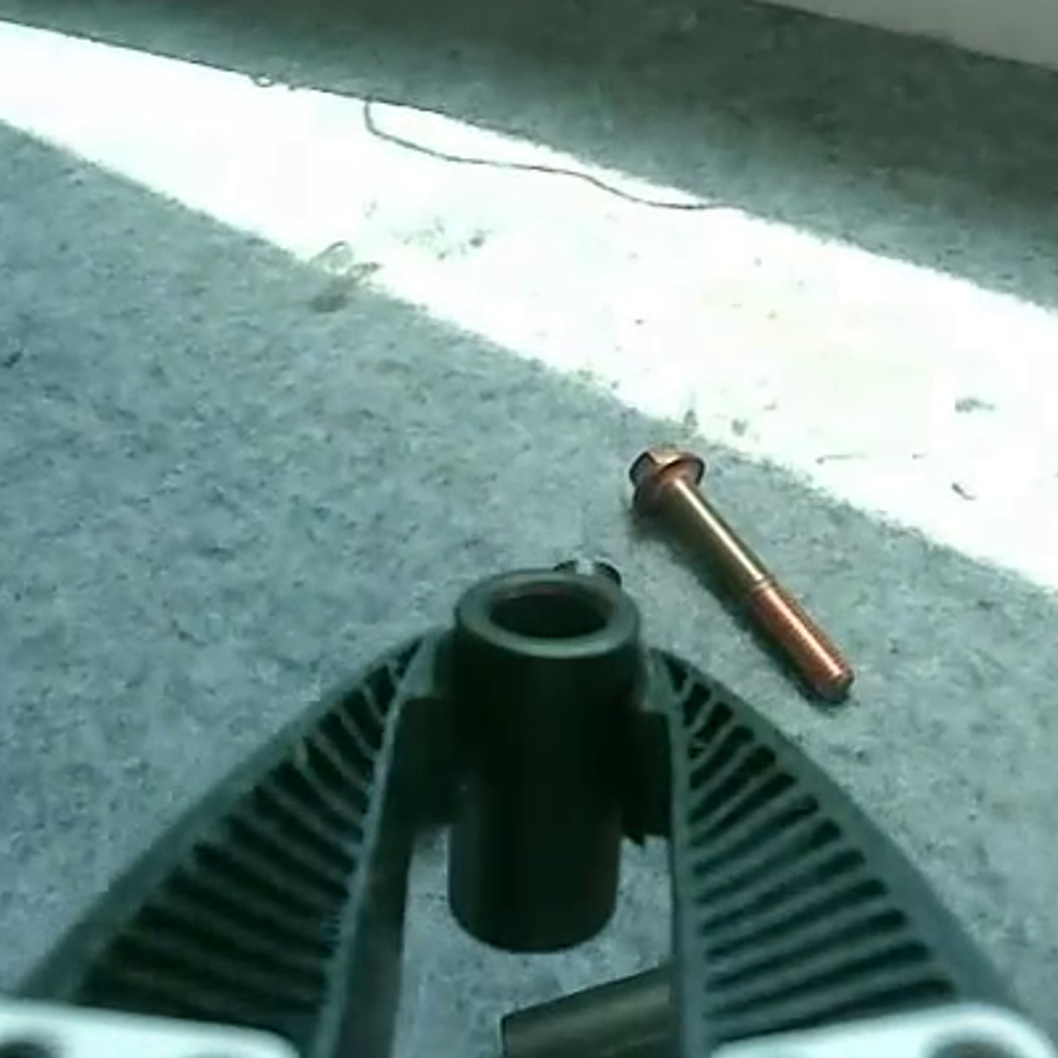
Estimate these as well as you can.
**1.2 inches of clearance, enough for the dark sleeve seen at 543,773?
[1] Yes
[2] No**
1

